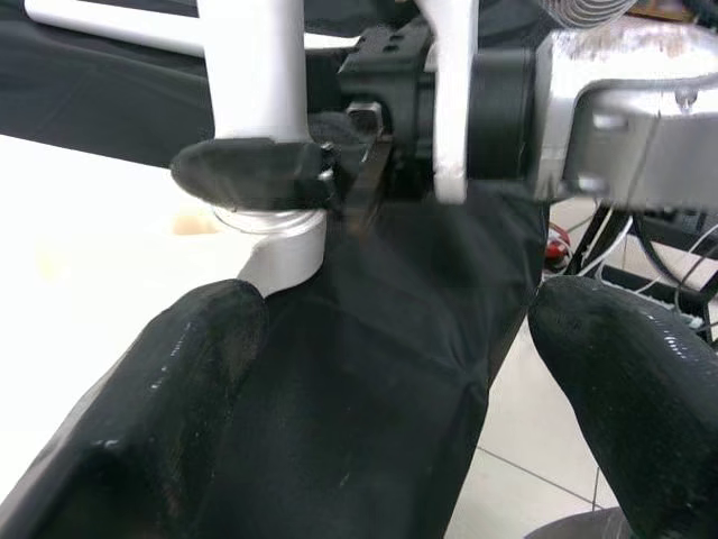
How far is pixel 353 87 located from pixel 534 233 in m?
0.179

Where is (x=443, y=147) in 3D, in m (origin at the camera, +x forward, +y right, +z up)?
(0.157, 0.027, 0.043)

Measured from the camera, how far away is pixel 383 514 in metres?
0.180

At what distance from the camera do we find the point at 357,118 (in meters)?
0.173

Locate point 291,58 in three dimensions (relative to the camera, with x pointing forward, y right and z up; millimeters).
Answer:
(178, -30, 84)

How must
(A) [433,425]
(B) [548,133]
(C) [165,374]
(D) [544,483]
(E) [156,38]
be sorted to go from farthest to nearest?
(D) [544,483] > (E) [156,38] > (A) [433,425] > (B) [548,133] > (C) [165,374]

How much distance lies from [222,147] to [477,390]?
0.536ft

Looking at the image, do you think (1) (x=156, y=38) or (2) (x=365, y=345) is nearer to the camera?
(2) (x=365, y=345)

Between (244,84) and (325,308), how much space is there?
4.54 inches

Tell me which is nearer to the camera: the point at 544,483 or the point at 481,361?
the point at 481,361

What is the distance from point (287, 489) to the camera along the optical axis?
182 millimetres

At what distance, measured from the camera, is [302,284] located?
9.84 inches

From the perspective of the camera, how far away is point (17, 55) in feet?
1.199

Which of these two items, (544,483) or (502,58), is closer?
(502,58)

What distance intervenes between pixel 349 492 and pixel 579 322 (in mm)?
137

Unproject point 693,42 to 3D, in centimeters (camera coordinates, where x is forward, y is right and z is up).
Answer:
(13.3, 9.7, 6.8)

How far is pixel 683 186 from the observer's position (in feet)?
0.457

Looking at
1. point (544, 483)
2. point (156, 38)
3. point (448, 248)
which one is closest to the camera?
point (448, 248)

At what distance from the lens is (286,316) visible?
0.235 meters

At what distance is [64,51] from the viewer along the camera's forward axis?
37.5 cm

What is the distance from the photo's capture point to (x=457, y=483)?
19.6 cm

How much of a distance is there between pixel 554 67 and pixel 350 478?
0.169 metres

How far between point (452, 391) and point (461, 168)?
11.1 centimetres
